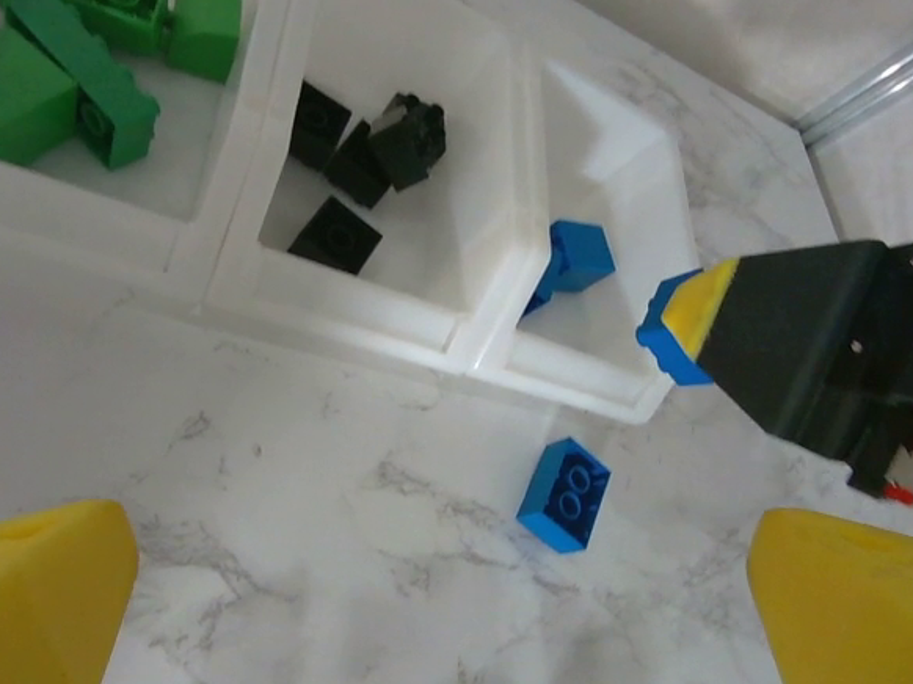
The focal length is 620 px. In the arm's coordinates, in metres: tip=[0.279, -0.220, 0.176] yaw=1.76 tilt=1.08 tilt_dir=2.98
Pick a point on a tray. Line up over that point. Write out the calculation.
Tray: pixel (330, 325)
Spot straight below the gripper: (197, 596)
Error right in the picture ≈ 0.028 m
Error up in the picture ≈ 0.106 m
Picture right, in the arm's axes = (cos(yaw), sin(yaw)) = (cos(1.76), sin(1.76)) = (-0.188, 0.982)
Picture up, in the arm's axes = (-sin(yaw), cos(yaw)) = (-0.982, -0.188)
Move = error right × picture right + error up × picture up = 0.028 × (-0.188, 0.982) + 0.106 × (-0.982, -0.188) = (-0.109, 0.008) m
New position = tip + move = (0.279, -0.220) + (-0.109, 0.008) = (0.170, -0.212) m
Distance to move = √((-0.109)² + 0.008²) = 0.109 m
Already lined up (within 0.02 m)? 0.109 ≥ 0.02, so no
